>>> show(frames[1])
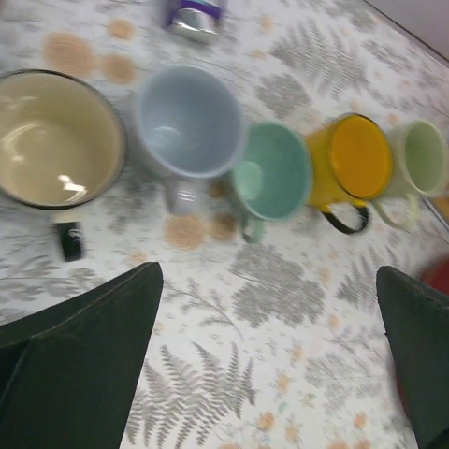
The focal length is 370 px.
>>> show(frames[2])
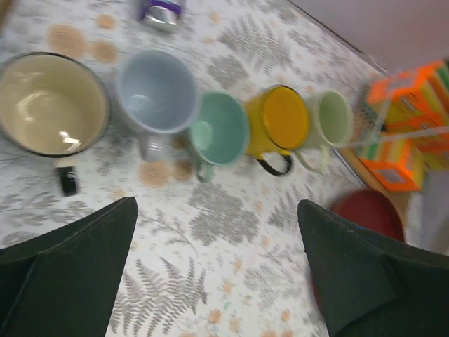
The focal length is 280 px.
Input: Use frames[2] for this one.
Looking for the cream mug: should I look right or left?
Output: Right.
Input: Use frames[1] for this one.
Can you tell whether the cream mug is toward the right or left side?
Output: Right.
